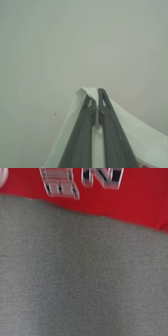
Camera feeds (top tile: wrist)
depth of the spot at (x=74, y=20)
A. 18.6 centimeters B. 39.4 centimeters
B
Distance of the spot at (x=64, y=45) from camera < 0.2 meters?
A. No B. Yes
A
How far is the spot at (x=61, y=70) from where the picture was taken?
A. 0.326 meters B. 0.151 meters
A
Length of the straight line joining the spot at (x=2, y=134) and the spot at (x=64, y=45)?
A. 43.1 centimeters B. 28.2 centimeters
B
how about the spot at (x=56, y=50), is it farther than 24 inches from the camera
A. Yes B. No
B
